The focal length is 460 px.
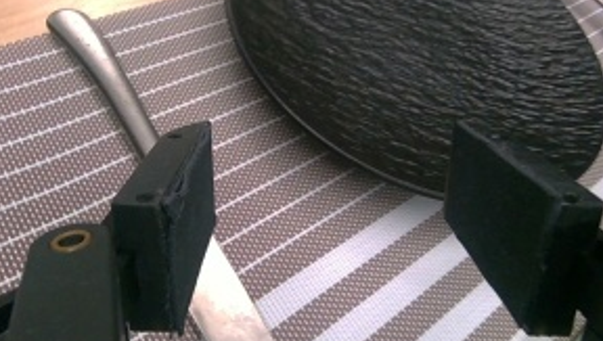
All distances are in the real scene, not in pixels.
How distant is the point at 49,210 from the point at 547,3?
0.954ft

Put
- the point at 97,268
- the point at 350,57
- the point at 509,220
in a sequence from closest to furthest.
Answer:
the point at 97,268, the point at 509,220, the point at 350,57

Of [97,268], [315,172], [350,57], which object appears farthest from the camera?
[350,57]

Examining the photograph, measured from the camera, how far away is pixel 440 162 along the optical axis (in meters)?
0.202

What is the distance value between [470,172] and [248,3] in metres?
0.151

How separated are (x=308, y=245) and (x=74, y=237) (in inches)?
4.79

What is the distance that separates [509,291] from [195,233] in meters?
0.061

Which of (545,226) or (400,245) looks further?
(400,245)

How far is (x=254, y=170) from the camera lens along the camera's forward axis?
0.194 meters

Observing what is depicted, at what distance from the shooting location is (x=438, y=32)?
256mm

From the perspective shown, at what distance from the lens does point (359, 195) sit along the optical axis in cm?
20.2

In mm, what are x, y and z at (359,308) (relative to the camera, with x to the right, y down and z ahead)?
(22, 53, 177)

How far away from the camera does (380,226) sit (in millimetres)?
197

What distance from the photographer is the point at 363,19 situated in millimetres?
244

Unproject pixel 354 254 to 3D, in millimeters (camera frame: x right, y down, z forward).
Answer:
(22, 34, 187)

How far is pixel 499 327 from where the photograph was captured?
189mm

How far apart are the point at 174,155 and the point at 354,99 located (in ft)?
0.452

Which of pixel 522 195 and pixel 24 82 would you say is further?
pixel 24 82

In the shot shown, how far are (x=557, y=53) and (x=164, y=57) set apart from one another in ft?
0.711

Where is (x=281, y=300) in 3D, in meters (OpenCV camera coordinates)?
(-0.008, 0.048, 0.171)

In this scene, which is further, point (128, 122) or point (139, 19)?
point (139, 19)

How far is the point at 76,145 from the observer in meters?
0.178

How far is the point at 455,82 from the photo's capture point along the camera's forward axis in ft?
0.788
